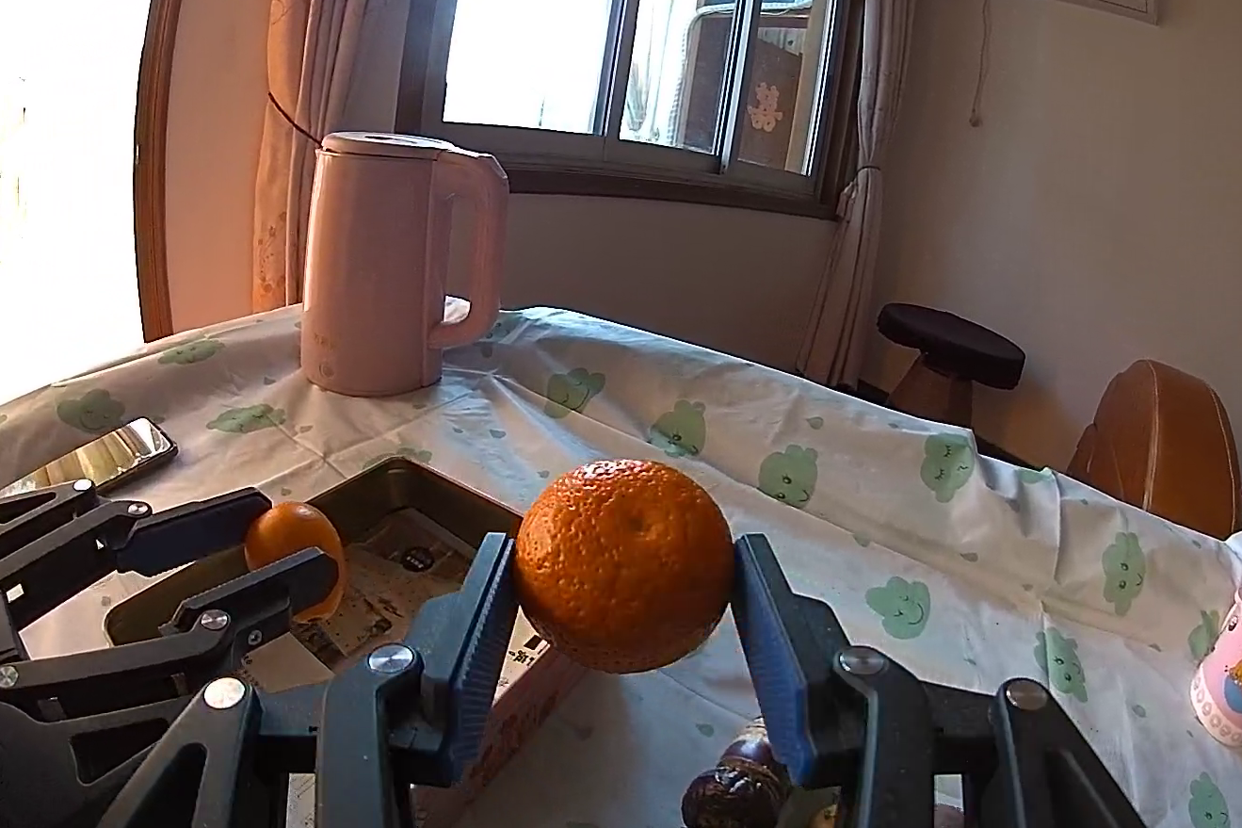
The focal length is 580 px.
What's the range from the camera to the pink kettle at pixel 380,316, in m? 0.446
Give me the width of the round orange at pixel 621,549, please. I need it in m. 0.043
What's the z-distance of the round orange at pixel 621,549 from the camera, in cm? 10.3
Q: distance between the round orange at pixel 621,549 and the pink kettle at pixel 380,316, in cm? 40.8
